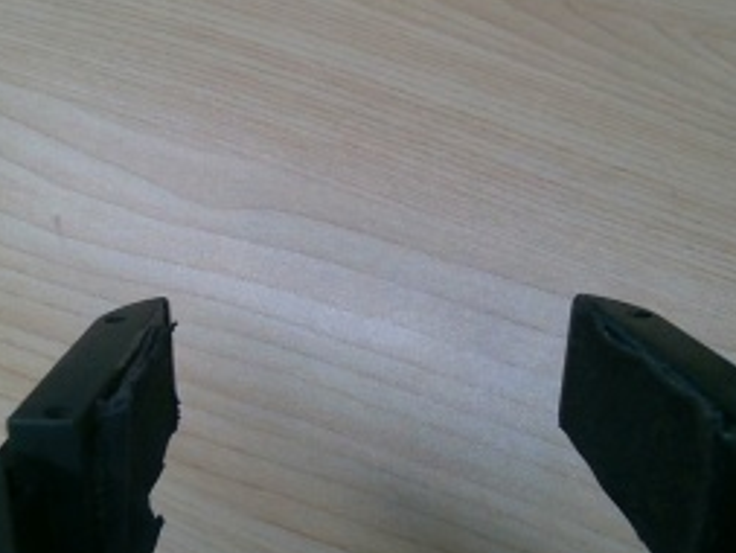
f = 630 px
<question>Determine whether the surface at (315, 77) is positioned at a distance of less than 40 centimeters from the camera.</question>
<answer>Yes.</answer>
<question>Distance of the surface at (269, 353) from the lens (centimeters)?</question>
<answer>15.4</answer>
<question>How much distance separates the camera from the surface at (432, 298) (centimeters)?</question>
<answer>16.4</answer>
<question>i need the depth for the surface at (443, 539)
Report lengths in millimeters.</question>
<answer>138</answer>
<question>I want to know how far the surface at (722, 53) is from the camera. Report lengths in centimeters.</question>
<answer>20.9</answer>
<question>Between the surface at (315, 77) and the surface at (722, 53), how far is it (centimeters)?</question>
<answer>12.8</answer>
